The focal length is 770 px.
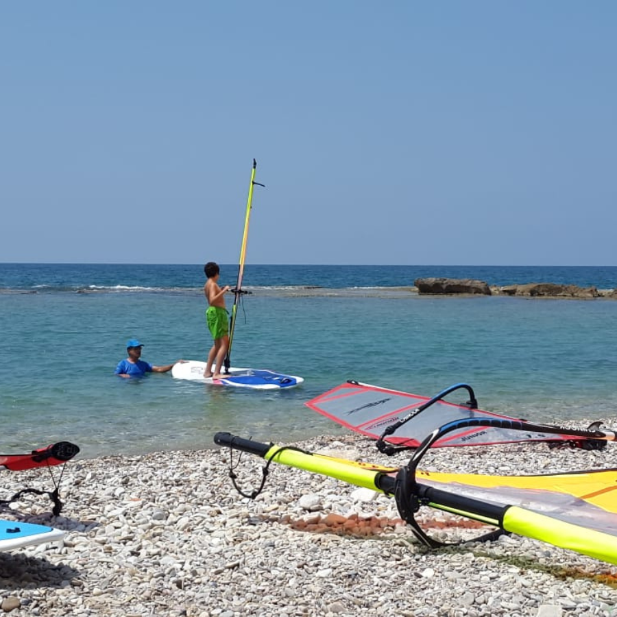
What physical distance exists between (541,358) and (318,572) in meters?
13.4

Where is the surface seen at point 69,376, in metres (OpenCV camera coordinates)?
(-4.11, 1.16, 13.19)

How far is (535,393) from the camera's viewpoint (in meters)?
12.3

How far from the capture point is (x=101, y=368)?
46.8 ft

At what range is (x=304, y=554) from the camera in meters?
4.81

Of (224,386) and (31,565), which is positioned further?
(224,386)

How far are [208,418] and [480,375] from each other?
6.19 meters

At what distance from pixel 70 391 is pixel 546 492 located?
8.29 meters

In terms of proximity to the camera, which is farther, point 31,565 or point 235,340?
point 235,340

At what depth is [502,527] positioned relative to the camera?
13.2 ft

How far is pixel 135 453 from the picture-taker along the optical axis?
8.32m

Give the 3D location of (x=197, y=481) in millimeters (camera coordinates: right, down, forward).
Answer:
(-968, 1513, 6703)

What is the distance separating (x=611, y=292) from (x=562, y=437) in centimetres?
4228

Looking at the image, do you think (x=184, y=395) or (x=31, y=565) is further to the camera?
(x=184, y=395)

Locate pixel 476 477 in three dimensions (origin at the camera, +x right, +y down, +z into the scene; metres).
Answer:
(1.31, 1.31, 5.96)

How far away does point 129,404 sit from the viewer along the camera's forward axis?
35.5 ft

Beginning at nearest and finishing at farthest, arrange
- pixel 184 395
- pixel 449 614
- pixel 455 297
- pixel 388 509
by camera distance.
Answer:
pixel 449 614, pixel 388 509, pixel 184 395, pixel 455 297

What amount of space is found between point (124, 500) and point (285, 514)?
1365 mm

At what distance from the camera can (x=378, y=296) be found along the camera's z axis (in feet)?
148

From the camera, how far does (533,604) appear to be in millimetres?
4016

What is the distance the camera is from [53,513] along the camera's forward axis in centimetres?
558

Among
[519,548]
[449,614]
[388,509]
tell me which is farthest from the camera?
[388,509]

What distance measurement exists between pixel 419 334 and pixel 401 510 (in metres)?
17.3
